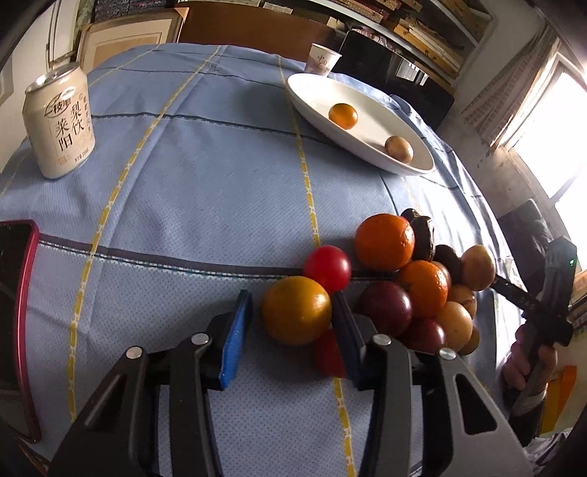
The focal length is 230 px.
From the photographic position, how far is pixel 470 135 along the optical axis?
1.106m

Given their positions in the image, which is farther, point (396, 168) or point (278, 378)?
point (396, 168)

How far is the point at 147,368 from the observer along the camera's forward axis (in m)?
0.060

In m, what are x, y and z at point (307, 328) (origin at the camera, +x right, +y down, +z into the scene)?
(0.008, 0.041, 0.102)

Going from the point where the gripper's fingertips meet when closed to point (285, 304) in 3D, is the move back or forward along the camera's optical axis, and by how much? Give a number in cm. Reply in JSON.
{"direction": "back", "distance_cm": 2.7}

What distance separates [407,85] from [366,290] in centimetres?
156.1

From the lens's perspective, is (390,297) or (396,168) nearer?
(390,297)

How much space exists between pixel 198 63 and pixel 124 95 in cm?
18.7

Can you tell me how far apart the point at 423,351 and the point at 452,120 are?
187.5cm

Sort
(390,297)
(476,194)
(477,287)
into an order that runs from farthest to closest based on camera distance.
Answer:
(476,194) > (477,287) > (390,297)

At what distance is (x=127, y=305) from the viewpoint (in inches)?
3.92

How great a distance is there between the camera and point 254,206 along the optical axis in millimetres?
166

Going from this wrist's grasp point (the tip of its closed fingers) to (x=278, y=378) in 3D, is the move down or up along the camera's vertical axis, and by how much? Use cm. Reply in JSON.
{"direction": "down", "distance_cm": 4.0}

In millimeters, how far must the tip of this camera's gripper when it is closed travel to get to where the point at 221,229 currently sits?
65

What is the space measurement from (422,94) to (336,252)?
1.645 m

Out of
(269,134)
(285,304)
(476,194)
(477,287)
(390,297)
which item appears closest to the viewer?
(285,304)

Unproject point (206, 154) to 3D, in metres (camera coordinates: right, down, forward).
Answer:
(-0.074, -0.077, 0.178)

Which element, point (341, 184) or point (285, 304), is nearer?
point (285, 304)

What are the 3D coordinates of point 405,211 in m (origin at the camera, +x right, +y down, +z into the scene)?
(0.118, -0.031, 0.210)

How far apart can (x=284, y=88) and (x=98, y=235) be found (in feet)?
1.148

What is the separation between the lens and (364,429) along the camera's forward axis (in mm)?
98

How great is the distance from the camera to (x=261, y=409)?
95 millimetres

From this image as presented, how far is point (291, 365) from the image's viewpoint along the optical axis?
0.115 meters

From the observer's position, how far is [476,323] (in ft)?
0.613

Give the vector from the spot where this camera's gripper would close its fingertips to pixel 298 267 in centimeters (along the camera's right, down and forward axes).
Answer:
(0.6, -1.8, 2.2)

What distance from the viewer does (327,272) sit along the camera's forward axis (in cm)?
13.0

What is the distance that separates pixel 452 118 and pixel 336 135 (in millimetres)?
1746
